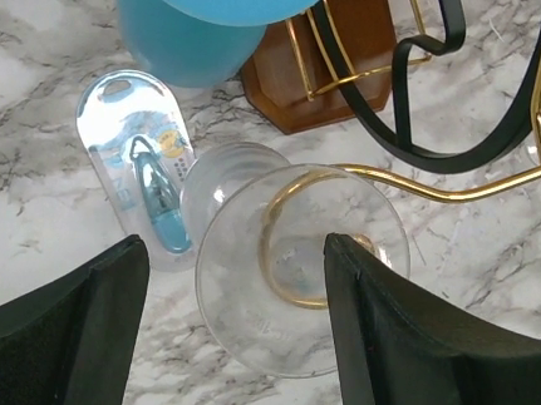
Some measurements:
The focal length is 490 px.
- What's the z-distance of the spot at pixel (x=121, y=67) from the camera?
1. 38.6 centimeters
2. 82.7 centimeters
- 1
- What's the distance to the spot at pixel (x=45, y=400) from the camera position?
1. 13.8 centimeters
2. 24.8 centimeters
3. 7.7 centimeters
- 3
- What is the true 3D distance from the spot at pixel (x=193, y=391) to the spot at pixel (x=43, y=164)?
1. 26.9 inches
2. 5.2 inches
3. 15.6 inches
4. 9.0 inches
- 4
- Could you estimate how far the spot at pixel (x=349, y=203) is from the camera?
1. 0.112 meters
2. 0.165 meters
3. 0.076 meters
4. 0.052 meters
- 2
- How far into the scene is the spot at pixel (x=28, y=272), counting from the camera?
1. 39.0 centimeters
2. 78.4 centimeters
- 1
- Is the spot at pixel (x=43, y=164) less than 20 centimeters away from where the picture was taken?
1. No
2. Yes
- 1
